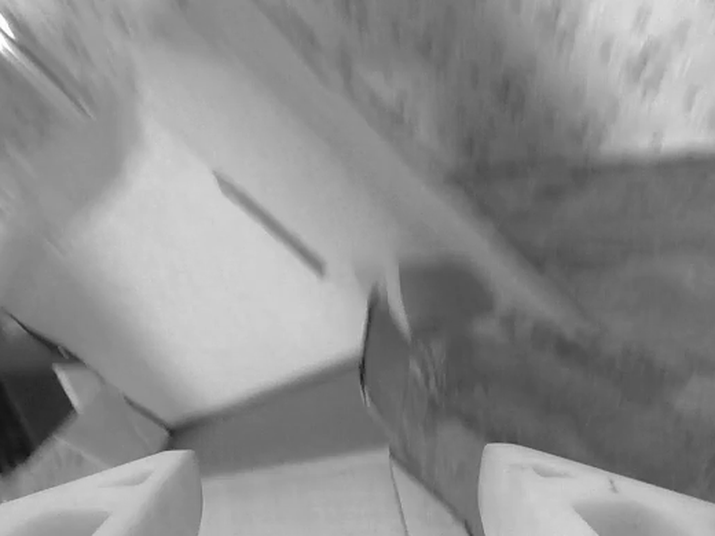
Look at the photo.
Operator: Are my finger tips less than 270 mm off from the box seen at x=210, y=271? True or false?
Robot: True
